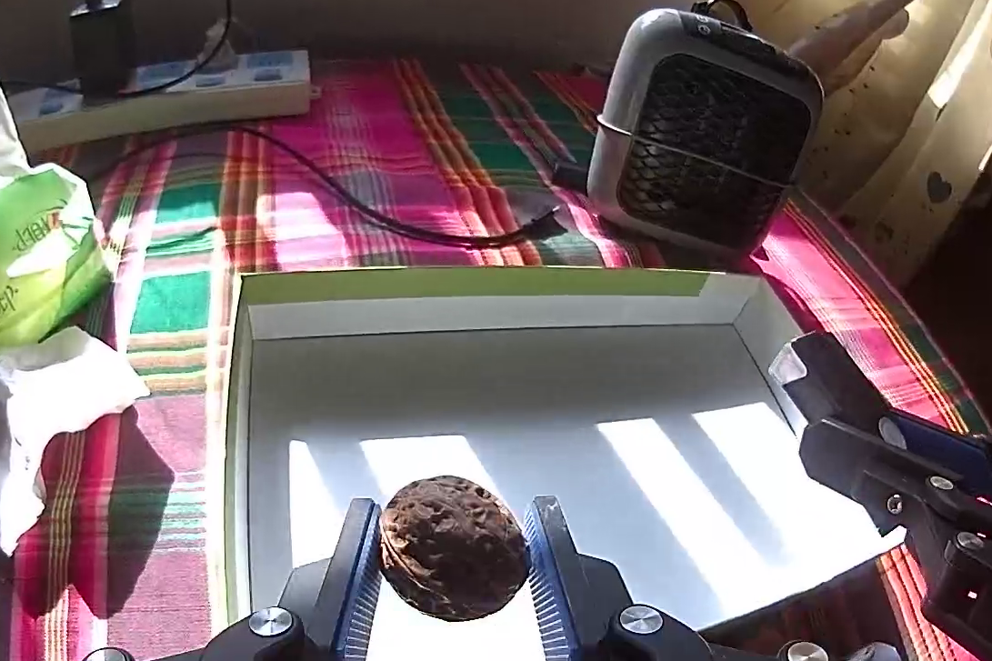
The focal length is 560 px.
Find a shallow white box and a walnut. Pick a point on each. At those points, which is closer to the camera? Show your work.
Shallow white box: pixel (621, 395), depth ≈ 22.6 cm
Walnut: pixel (454, 550), depth ≈ 9.9 cm
Depths: 9.9 < 22.6
Closer: walnut
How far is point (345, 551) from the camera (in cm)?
9.6
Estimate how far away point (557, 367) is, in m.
0.230
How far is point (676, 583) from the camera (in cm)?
17.6
